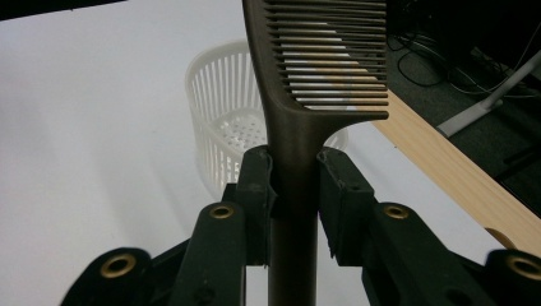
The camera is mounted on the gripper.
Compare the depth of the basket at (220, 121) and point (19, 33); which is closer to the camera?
It looks like the basket at (220, 121) is nearer.
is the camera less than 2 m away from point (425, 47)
yes
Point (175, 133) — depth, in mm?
I'd estimate 294 mm.
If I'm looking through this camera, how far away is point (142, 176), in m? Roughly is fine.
Point (142, 176) sits about 0.26 m away.
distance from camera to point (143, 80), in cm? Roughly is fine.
Close to 33 cm.
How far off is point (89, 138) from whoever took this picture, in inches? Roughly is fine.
The camera is 11 in from point (89, 138).
